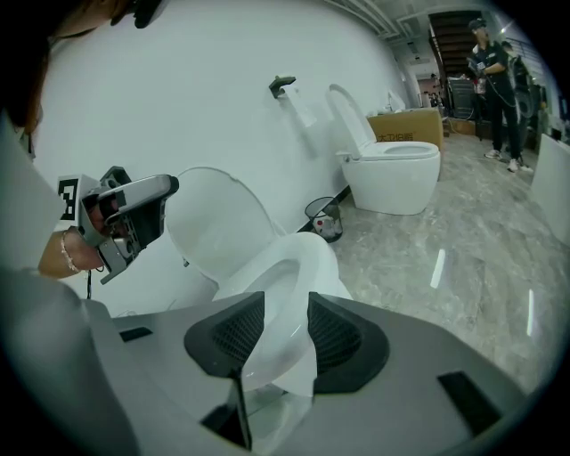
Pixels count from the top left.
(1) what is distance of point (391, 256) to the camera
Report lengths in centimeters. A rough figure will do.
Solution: 65 cm.
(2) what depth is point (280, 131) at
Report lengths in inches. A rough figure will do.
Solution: 30 in.
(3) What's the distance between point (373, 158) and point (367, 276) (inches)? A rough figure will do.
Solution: 28 in.
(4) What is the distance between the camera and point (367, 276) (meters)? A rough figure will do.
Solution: 0.65 m.
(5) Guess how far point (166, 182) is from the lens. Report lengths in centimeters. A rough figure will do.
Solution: 14 cm.
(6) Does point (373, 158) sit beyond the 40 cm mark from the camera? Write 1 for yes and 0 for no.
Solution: 1
